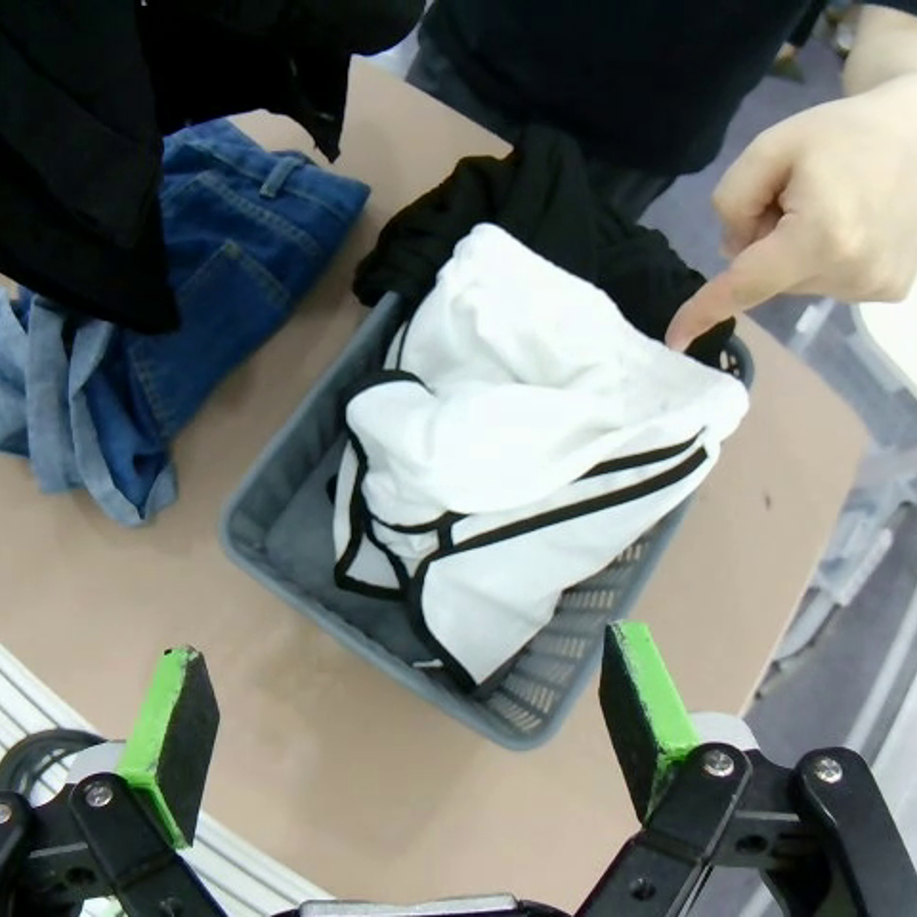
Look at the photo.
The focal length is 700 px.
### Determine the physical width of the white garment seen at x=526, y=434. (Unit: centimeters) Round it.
around 18 centimeters

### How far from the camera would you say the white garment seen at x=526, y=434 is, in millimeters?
around 379 millimeters

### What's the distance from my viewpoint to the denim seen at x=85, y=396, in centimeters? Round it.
around 42 centimeters

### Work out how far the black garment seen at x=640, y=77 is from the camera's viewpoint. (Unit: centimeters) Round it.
around 58 centimeters

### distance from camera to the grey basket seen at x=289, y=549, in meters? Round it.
around 0.48 meters

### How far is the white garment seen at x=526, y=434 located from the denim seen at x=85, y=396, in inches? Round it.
around 11 inches

